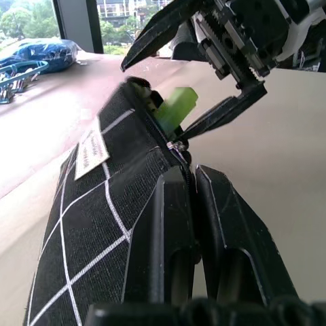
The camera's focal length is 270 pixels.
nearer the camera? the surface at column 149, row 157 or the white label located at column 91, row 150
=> Pretty sure it's the surface at column 149, row 157.
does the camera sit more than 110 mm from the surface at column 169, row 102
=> yep
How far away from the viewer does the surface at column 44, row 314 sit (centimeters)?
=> It's 11.3 cm away.
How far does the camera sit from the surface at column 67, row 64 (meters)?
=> The surface at column 67, row 64 sits about 0.563 m away.
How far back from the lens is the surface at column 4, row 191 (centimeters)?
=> It's 25.0 cm away.
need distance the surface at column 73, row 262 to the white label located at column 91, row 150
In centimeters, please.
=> Around 7.1 cm, point to point.
